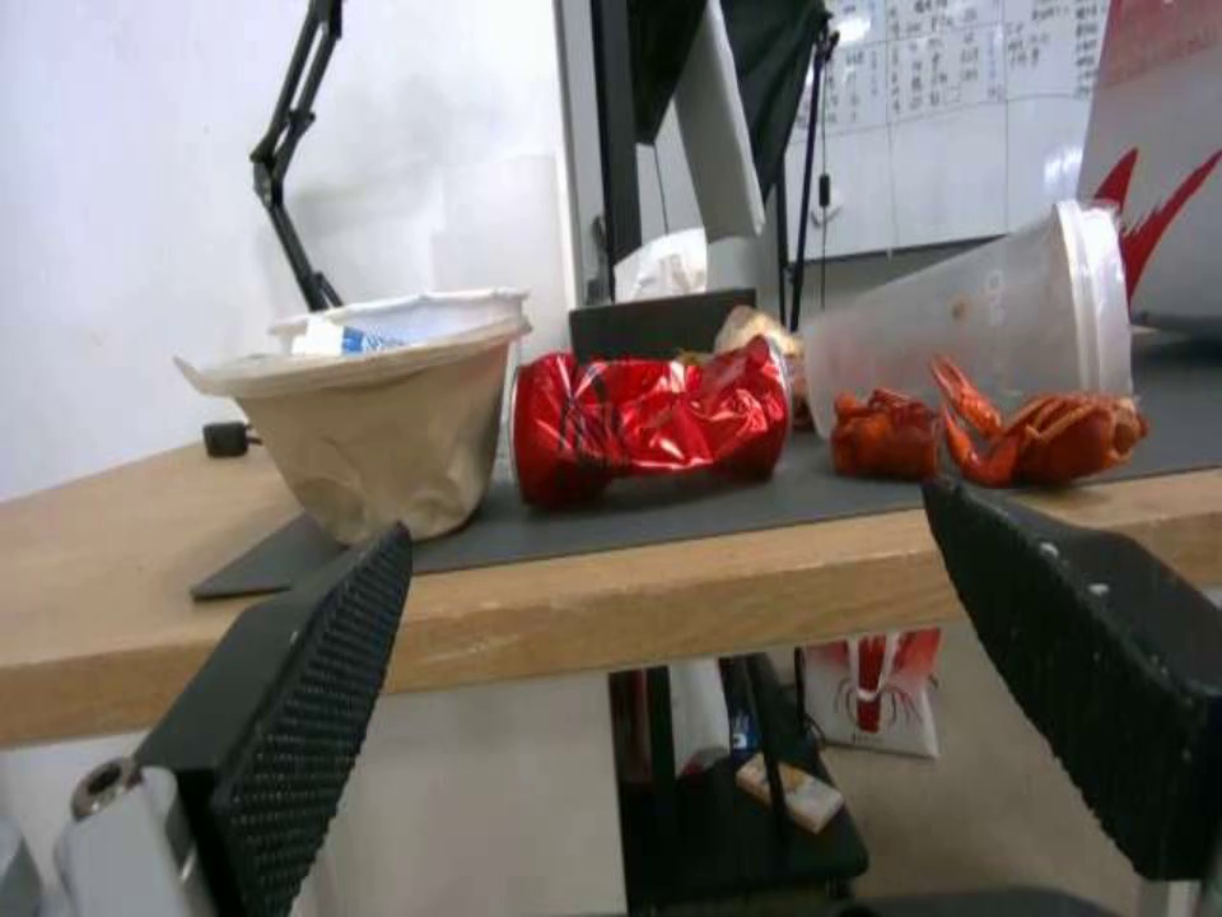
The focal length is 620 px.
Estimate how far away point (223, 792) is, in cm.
6.6
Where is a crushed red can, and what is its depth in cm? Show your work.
Pixel: (600, 422)
Edges: (511, 433), (788, 410)
Apparent size = sqrt((788 - 511)**2 + (433 - 410)**2) = 278 px
Actual size ~ 13.0 cm
Distance from the camera = focal length * actual size / apparent size = 620 * 13.0 / 278 = 29.0 cm
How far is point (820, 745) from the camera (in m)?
1.477
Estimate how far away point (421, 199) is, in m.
0.839
